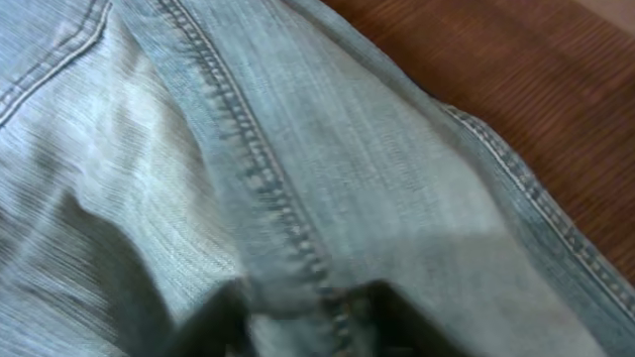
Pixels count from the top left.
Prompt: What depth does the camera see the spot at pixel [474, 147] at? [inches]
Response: 6.2

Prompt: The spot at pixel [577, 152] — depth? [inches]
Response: 6.2

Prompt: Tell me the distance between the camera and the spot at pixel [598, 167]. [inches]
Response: 6.1

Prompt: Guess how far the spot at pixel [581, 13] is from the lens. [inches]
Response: 7.2

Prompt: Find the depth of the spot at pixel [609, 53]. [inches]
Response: 6.8

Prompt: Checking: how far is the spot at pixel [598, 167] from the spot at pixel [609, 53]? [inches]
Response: 2.6

